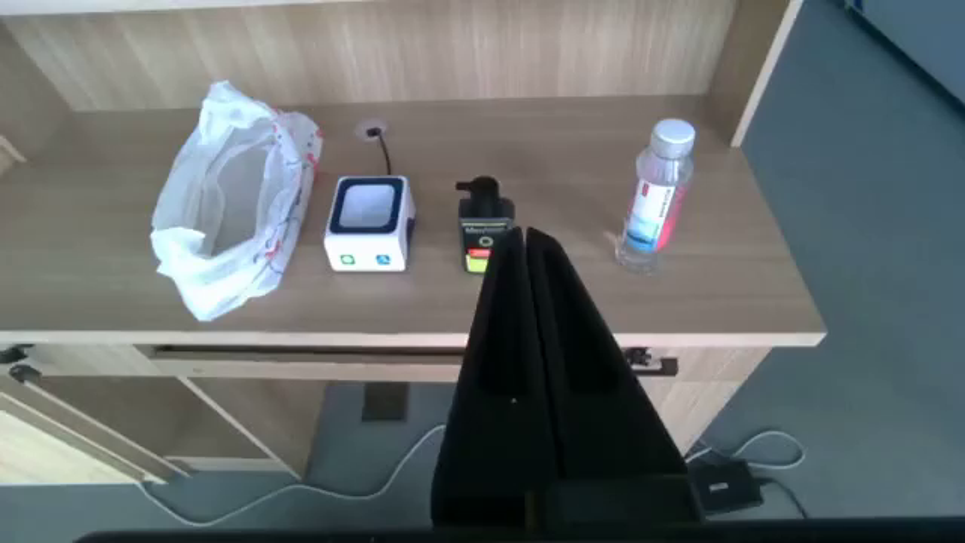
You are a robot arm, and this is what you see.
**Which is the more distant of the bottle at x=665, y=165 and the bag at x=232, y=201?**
Of the bottle at x=665, y=165 and the bag at x=232, y=201, the one farther from the camera is the bag.

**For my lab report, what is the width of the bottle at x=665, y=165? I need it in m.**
To fit around the bottle at x=665, y=165, the fingers should spread 0.049 meters.

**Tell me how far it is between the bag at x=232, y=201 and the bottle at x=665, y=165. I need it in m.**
The bag at x=232, y=201 and the bottle at x=665, y=165 sit about 0.594 meters from each other.

